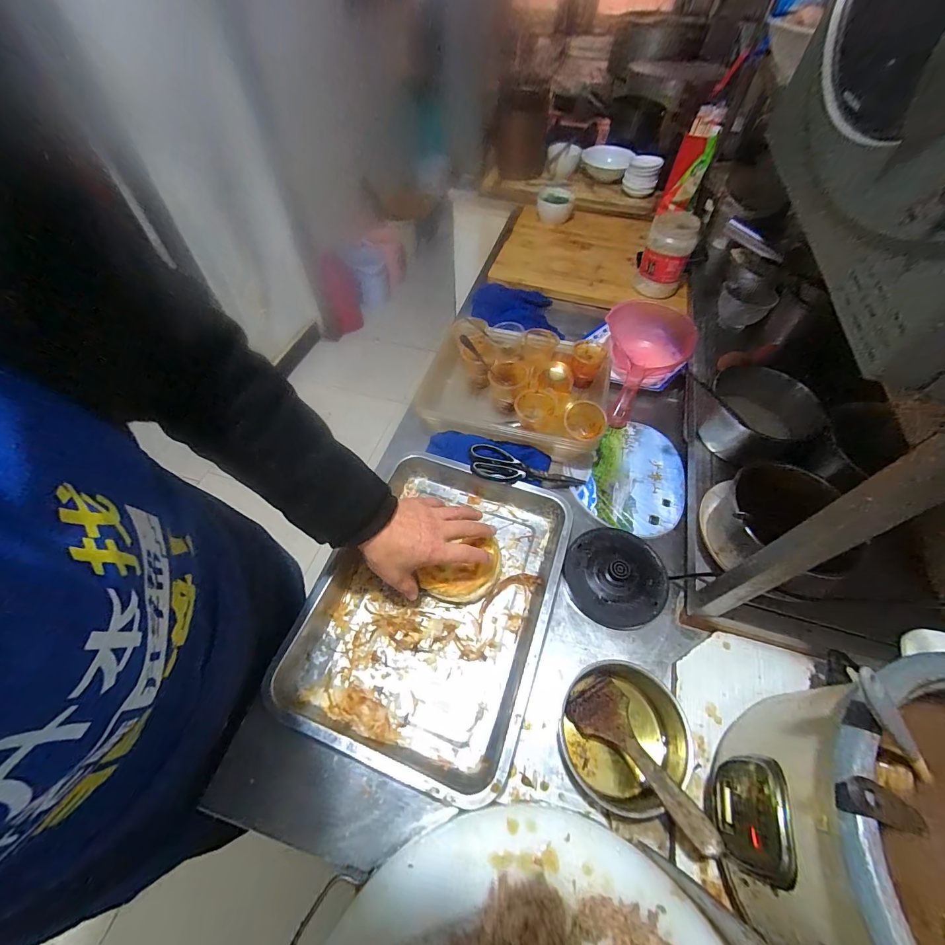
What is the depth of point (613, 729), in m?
0.410
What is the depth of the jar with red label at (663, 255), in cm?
88.6
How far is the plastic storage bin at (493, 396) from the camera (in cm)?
71.1
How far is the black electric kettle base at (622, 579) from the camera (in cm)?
56.3
